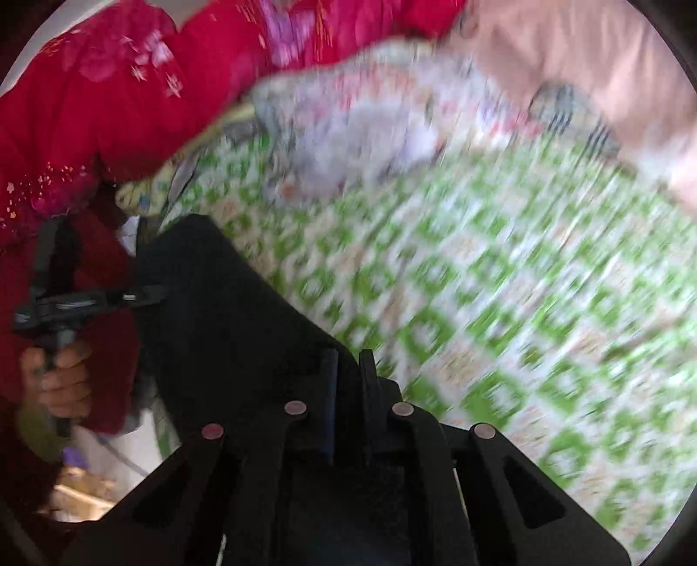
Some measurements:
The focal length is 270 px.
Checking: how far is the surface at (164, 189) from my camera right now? 377 millimetres
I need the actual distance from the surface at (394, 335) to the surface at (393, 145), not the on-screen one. 279 millimetres
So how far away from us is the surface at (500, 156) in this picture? 322 millimetres
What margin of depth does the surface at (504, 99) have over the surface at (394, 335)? 115 millimetres
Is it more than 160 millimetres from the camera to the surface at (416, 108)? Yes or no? yes
